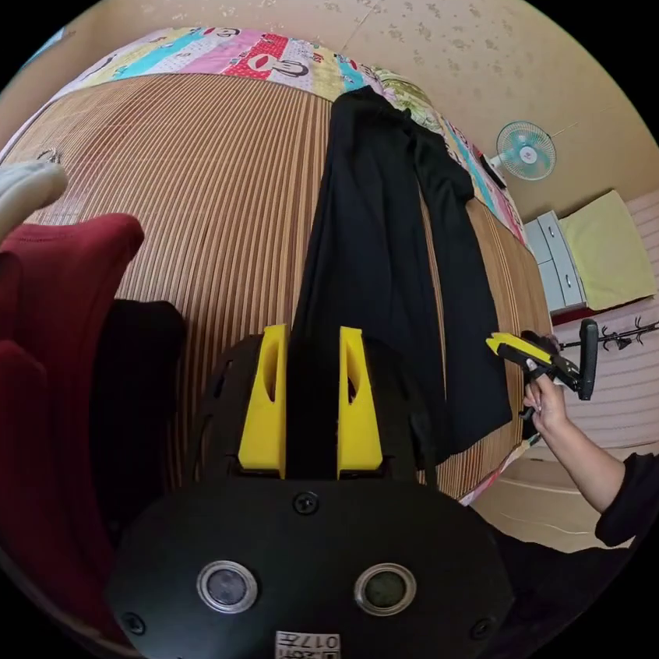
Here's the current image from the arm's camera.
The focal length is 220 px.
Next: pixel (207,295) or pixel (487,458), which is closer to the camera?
pixel (207,295)

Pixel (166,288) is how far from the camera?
approximately 18 centimetres

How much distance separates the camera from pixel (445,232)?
approximately 39 centimetres

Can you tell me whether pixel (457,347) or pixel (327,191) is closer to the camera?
pixel (327,191)

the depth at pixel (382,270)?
approximately 28 centimetres

